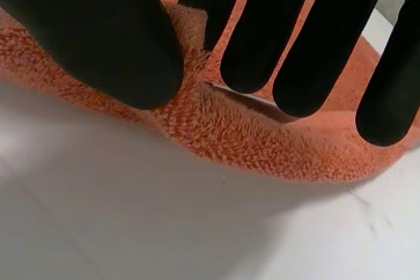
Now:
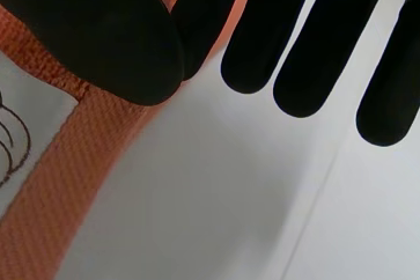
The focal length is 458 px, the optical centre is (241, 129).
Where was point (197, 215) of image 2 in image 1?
out of view
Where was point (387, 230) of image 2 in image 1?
out of view
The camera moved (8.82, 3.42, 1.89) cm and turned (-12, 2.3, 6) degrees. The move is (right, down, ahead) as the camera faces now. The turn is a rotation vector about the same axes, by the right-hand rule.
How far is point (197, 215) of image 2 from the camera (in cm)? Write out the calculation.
Same point in image 1: out of view, so can't triangulate
Depth by eye ≈ 18.9 cm
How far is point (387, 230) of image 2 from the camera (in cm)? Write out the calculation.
Same point in image 1: out of view, so can't triangulate
Depth by eye ≈ 25.2 cm
